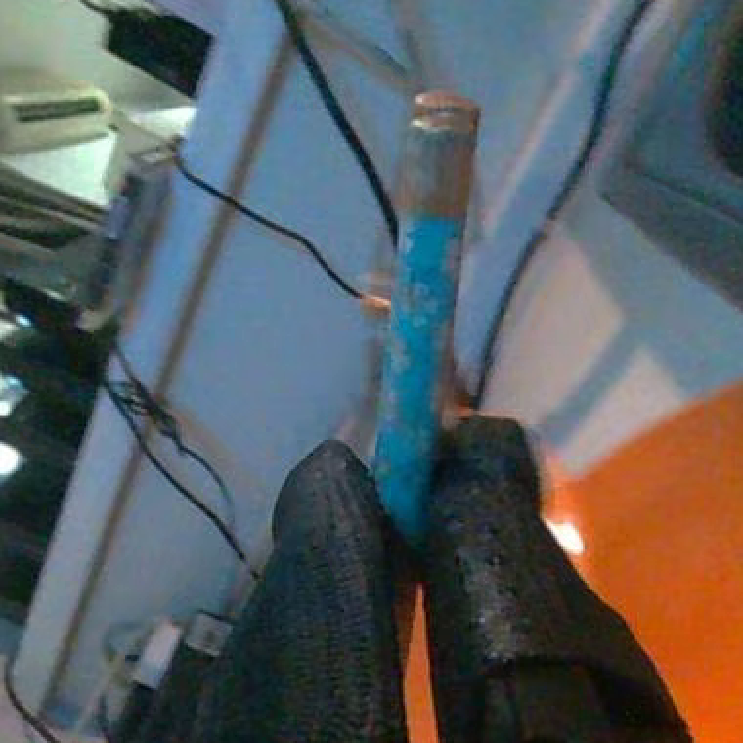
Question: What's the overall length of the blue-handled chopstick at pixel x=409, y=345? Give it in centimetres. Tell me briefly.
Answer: It's about 4.8 cm long.

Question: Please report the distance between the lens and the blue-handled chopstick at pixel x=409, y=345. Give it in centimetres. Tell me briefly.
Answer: Approximately 8.7 cm.

